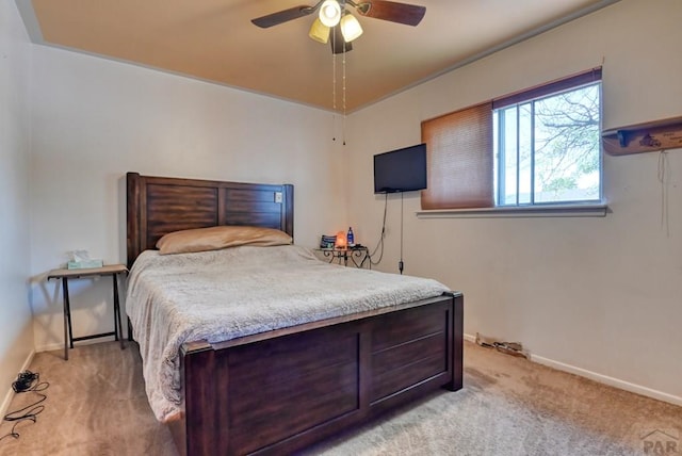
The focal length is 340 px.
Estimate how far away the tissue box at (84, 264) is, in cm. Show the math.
Edges: (66, 265), (103, 263)
Actual span ≈ 31.0 cm
Apparent span = √((103 − 66)² + (265 − 263)²) = 37 px
Distance from the camera = focal length × actual span / apparent span = 340 × 31.0 / 37 = 284.9 cm
